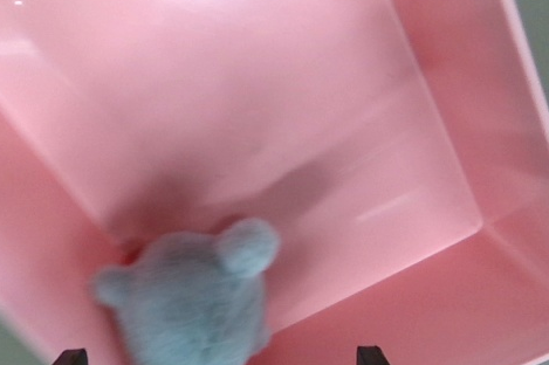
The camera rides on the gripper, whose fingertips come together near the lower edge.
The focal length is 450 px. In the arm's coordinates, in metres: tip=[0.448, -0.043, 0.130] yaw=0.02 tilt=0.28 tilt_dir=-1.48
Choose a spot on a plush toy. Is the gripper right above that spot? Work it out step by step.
Plush toy: pixel (186, 302)
Going straight down, the gripper lands at: (228, 233)
Offset right in the picture ≈ -0.024 m
Offset up in the picture ≈ -0.033 m
Picture right, in the arm's axes = (cos(yaw), sin(yaw)) = (cos(0.02), sin(0.02)) = (1.000, 0.020)
Picture up, in the arm's axes = (-sin(yaw), cos(yaw)) = (-0.020, 1.000)
Move = offset right × picture right + offset up × picture up = -0.024 × (1.000, 0.020) + (-0.033) × (-0.020, 1.000) = (-0.023, -0.033) m
New position = tip + move = (0.448, -0.043) + (-0.023, -0.033) = (0.425, -0.076) m
Length of the move = √((-0.023)² + (-0.033)²) = 0.040 m
Lined up (within 0.02 m)? 0.040 ≥ 0.02, so no
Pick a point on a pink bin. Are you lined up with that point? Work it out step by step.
Pink bin: pixel (105, 77)
Going straight down, the gripper lands at: (228, 233)
Offset right in the picture ≈ -0.069 m
Offset up in the picture ≈ 0.077 m
Picture right, in the arm's axes = (cos(yaw), sin(yaw)) = (cos(0.02), sin(0.02)) = (1.000, 0.020)
Picture up, in the arm's axes = (-sin(yaw), cos(yaw)) = (-0.020, 1.000)
Move = offset right × picture right + offset up × picture up = -0.069 × (1.000, 0.020) + 0.077 × (-0.020, 1.000) = (-0.071, 0.076) m
New position = tip + move = (0.448, -0.043) + (-0.071, 0.076) = (0.377, 0.033) m
Length of the move = √((-0.071)² + 0.076²) = 0.104 m
Lined up (within 0.02 m)? 0.104 ≥ 0.02, so no
